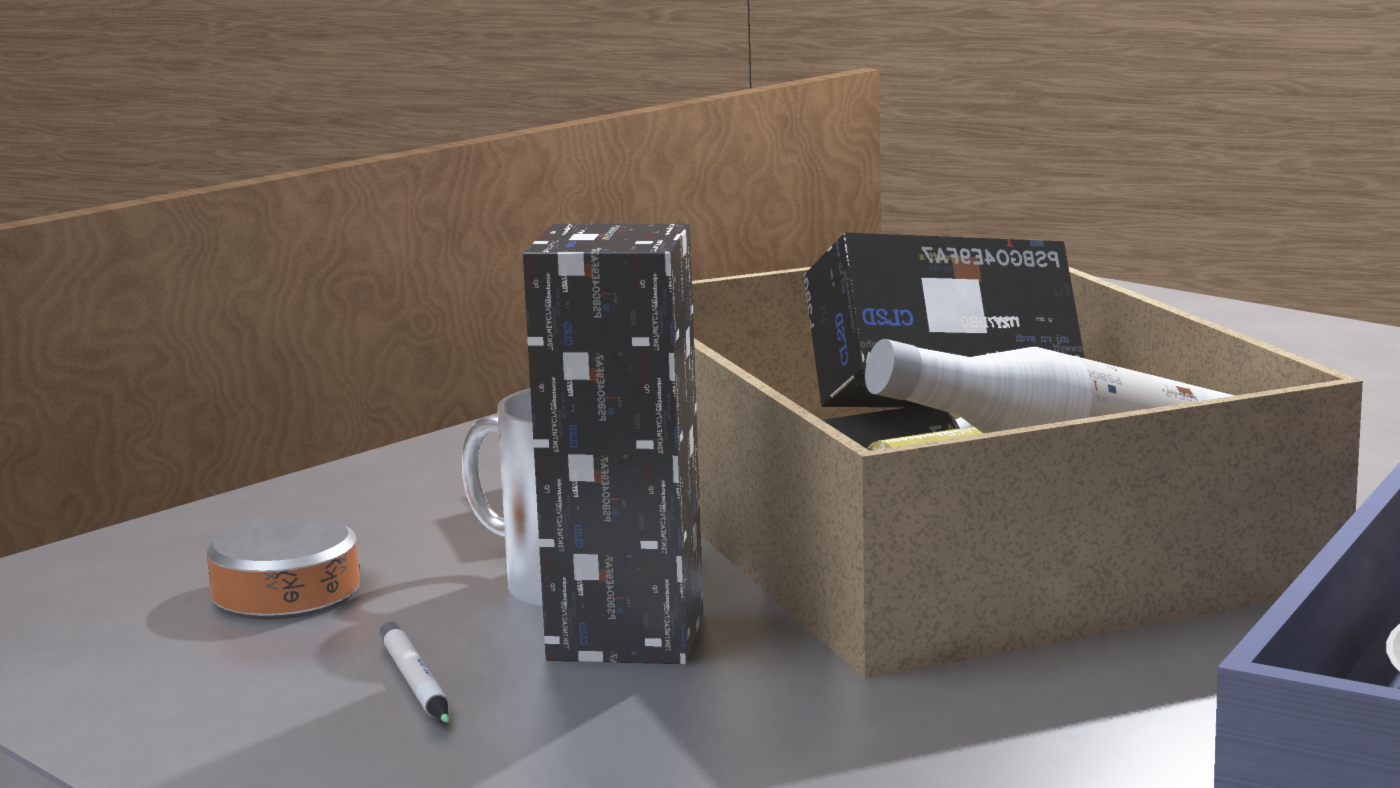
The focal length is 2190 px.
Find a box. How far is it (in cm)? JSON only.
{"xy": [615, 441], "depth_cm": 112.0}
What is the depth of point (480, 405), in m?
1.822
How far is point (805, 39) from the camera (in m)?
3.933
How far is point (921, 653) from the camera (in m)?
1.134
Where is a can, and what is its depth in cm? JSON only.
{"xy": [283, 567], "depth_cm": 122.0}
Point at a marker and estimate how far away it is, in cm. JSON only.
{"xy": [415, 671], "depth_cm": 112.3}
